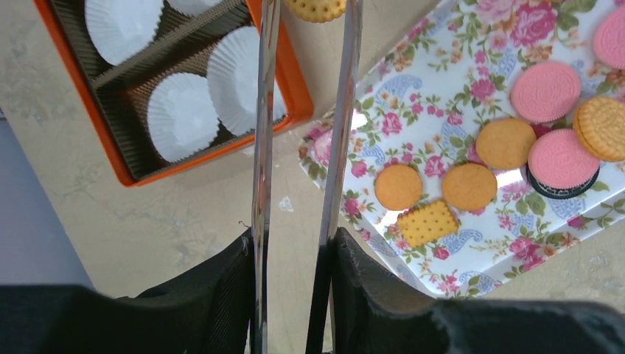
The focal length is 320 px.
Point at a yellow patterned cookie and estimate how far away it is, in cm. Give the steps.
Pixel: (600, 113)
Edge pixels: (599, 96), (599, 158)
Size in pixels = 158 - 96 = 62 px
Actual size ~ 4.4 cm
Depth = focal length * actual size / size in pixels = 320 * 4.4 / 62 = 22.7 cm
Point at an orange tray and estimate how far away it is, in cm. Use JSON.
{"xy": [290, 77], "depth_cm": 25.9}
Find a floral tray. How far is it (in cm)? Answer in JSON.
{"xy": [433, 91], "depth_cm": 26.2}
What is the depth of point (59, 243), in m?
0.473
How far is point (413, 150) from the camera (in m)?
0.278
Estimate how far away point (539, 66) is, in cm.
23.2
